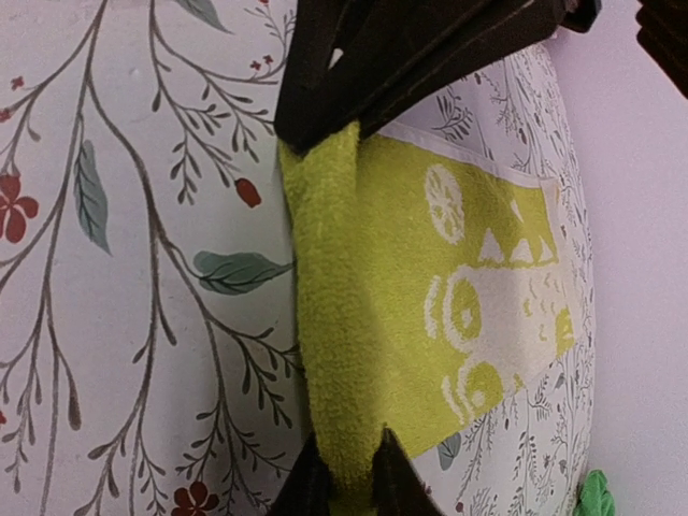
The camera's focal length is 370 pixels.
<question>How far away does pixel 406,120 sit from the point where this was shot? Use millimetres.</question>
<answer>161</answer>
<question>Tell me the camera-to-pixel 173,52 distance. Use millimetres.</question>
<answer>91</answer>
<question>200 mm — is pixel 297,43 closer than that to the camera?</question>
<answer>Yes.</answer>
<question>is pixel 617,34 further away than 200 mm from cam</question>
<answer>Yes.</answer>
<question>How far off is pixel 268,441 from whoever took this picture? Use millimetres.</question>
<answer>95</answer>
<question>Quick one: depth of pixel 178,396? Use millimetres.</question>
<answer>81</answer>
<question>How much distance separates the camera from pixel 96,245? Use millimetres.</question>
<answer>74</answer>
